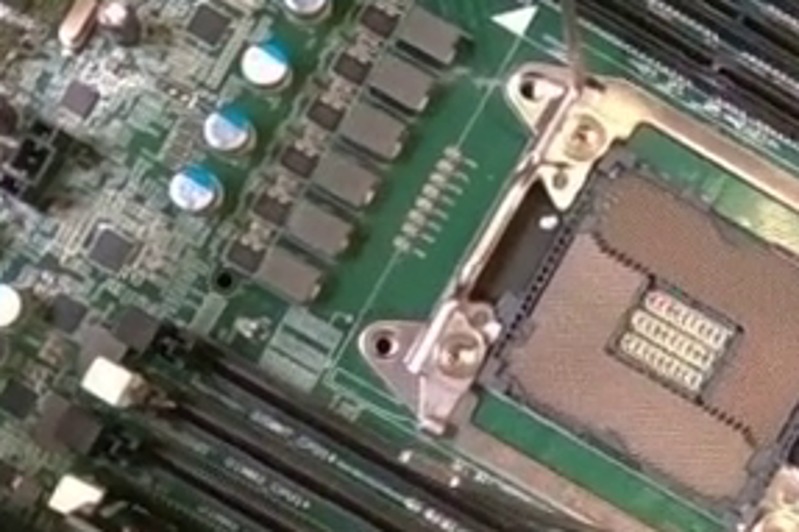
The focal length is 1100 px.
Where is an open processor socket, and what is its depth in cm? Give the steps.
Pixel: (663, 330)
Edge pixels: (613, 456), (780, 167)
Size in the image = √((780 - 613)² + (456 - 167)²) = 334 px
Actual size ≈ 6.4 cm
Distance = focal length · actual size / size in the image = 1100 · 6.4 / 334 = 21.1 cm
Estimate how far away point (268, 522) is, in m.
0.205
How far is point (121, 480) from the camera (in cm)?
20.5
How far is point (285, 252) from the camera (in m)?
0.204
